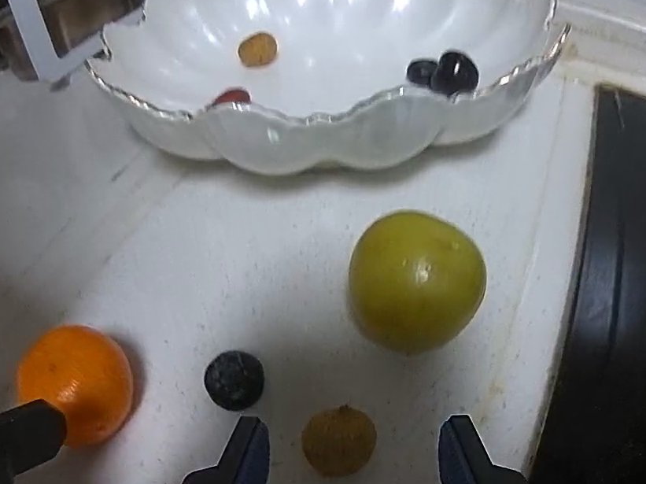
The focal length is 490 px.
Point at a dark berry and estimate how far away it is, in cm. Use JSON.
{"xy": [233, 378], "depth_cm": 16.3}
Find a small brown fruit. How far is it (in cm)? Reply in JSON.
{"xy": [339, 439], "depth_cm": 14.3}
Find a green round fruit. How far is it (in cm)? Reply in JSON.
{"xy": [418, 282], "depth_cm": 15.0}
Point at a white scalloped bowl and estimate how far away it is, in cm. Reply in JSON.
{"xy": [315, 142], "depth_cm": 18.7}
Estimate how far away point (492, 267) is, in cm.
20.2
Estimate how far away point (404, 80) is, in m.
0.292
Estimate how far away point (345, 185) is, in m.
0.239
